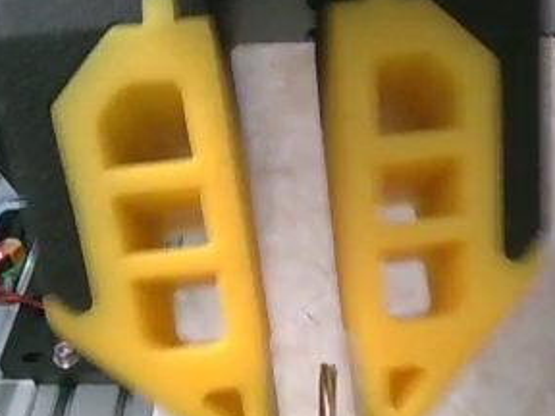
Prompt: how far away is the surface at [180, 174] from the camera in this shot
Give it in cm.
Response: The camera is 9.6 cm from the surface at [180, 174].

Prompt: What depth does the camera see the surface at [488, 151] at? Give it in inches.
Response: The surface at [488, 151] sits about 3.8 in away.

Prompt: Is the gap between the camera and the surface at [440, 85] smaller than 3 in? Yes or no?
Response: No.

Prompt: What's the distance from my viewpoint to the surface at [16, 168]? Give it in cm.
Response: Estimated at 9.5 cm.

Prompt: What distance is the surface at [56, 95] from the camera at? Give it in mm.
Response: That's 94 mm.

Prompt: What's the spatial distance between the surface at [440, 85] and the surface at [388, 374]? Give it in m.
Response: Roughly 0.040 m.

